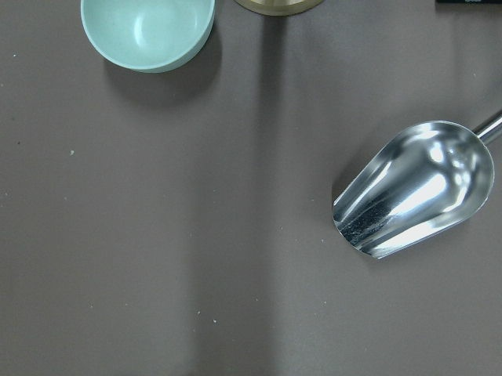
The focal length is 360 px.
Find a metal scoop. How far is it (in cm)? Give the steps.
Position in the image: (429, 179)
Endpoints: (401, 132), (447, 228)
Apparent span = sqrt((447 - 401)**2 + (228 - 132)**2) = 106 px
Physical span ~ 9.7 cm
Depth = focal length * physical span / apparent span = 360 * 9.7 / 106 = 32.9 cm
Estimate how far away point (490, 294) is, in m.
0.352
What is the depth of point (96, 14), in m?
0.364
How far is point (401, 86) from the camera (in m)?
0.368
